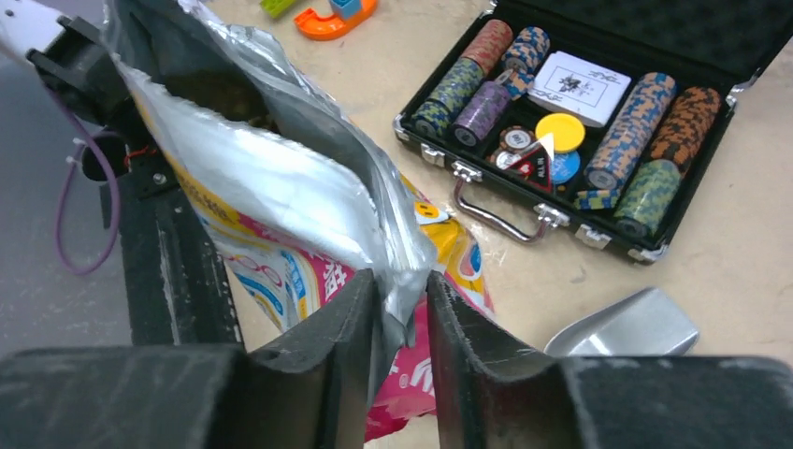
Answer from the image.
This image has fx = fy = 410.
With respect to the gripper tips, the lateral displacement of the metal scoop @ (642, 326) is 20.8 centimetres to the right.
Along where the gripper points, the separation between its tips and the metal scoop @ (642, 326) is 9.5 centimetres.
